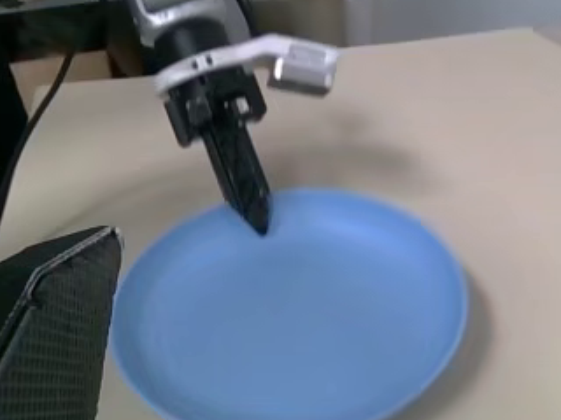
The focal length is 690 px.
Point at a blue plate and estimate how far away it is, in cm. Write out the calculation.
Location: (291, 338)
Edges: (118, 362), (463, 280)
Span in pixels = √((463 - 118)² + (362 - 280)²) = 355 px
Physical span ≈ 18.6 cm
Distance = focal length · physical span / span in pixels = 690 · 18.6 / 355 = 36.2 cm
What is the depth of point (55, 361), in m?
0.075
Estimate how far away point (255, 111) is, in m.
0.442
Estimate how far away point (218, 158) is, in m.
0.445
